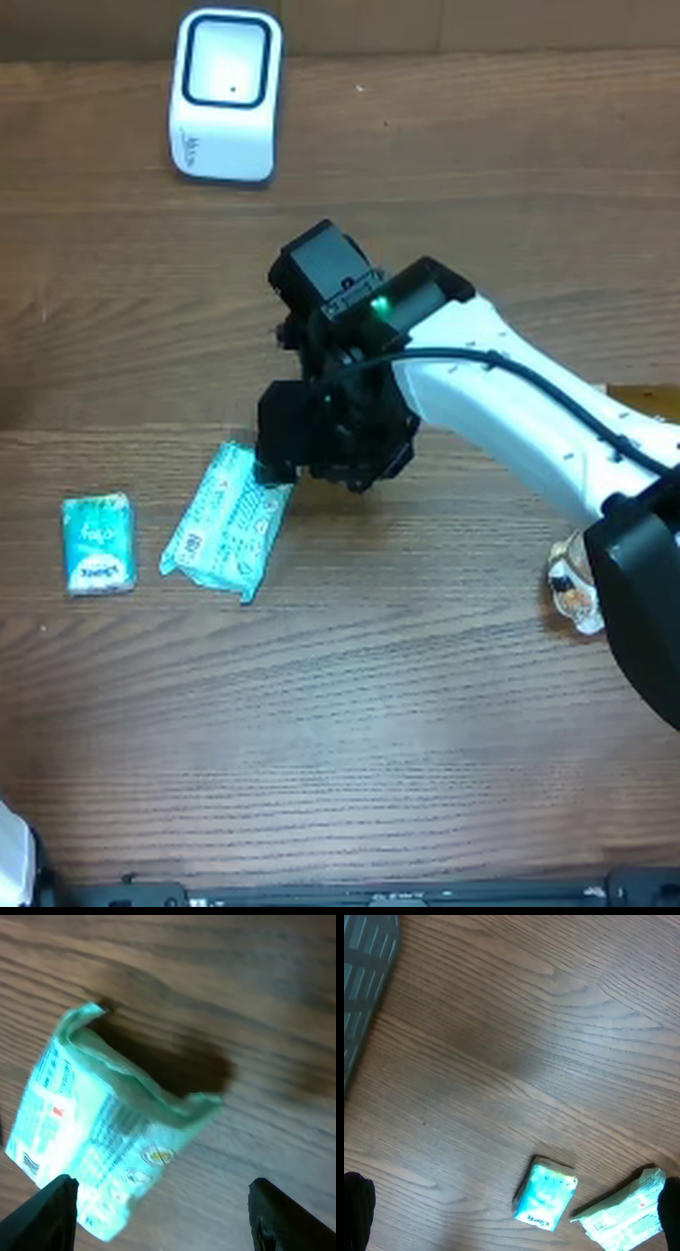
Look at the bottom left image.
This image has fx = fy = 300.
- Check whether the end effector's approach axis comes within 10 millimeters of the packet at pixel (x=98, y=1130). Reply YES or NO.
- NO
- Check whether the end effector's approach axis comes within 30 millimeters of the small barcode at pixel (x=31, y=1163). Reply YES or NO.
- NO
- What distance is the packet at pixel (x=98, y=1130) from the camera at?
- 116 millimeters
- Distance the end effector must still advance to draw level with the small barcode at pixel (x=31, y=1163)?
- 48 millimeters
